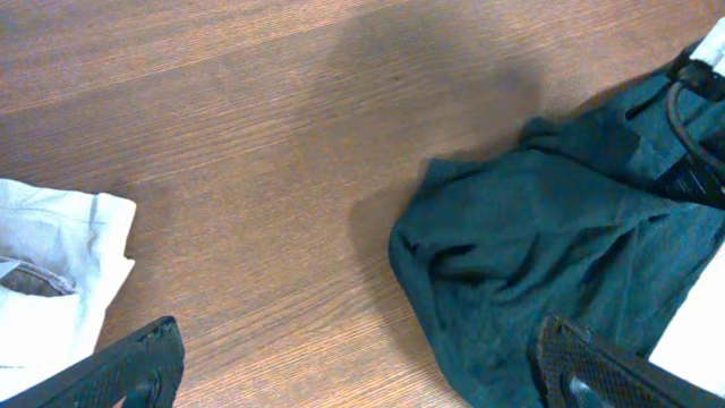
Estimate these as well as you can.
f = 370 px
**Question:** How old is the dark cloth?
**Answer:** Can't tell from a photo.

**Question:** What's nearer the camera in this picture, the point at (215, 296) or the point at (450, 37)?
**Answer:** That would be the point at (215, 296).

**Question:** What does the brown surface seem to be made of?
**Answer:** It seems to be made of wood, or something with a wood-grain finish.

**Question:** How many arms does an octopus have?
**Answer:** An octopus has eight arms.

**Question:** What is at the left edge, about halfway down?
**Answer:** A crumpled whitish cloth.

**Question:** Is the pale cloth near (57, 261) more in the foreground than the spot near (544, 237)? Yes or no?
**Answer:** Yes.

**Question:** From the viewpoint of this shot, is the point at (190, 306) under 0.17 m away? Yes or no?
**Answer:** No.

